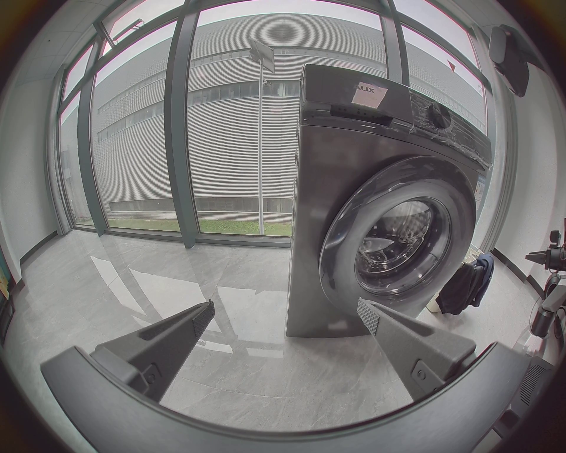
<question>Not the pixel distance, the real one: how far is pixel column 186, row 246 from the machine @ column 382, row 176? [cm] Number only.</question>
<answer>131.4</answer>
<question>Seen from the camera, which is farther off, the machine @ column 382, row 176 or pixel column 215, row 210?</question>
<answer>pixel column 215, row 210</answer>
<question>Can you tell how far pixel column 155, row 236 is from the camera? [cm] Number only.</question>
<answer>118.2</answer>
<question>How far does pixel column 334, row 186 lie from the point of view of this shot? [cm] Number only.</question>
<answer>28.1</answer>
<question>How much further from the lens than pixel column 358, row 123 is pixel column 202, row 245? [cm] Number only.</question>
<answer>93.7</answer>
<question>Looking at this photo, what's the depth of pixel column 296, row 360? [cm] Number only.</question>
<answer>46.3</answer>
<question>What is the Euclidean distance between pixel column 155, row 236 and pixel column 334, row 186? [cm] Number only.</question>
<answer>157.5</answer>
